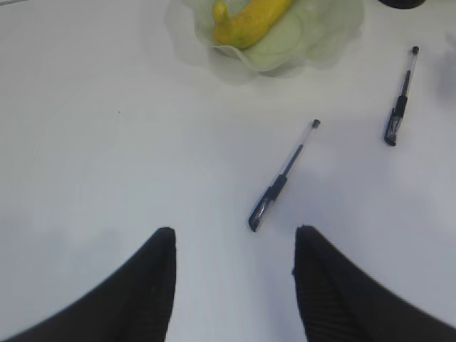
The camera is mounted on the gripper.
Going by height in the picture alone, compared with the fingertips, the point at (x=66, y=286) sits lower.
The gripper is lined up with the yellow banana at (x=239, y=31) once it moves 0.8 cm to the right and 6.4 cm up.
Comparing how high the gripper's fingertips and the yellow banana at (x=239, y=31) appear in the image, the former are lower.
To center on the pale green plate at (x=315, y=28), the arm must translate right.
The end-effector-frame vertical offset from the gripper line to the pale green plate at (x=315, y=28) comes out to 6.7 cm up.
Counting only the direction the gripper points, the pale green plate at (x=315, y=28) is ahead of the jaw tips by 39.6 cm.
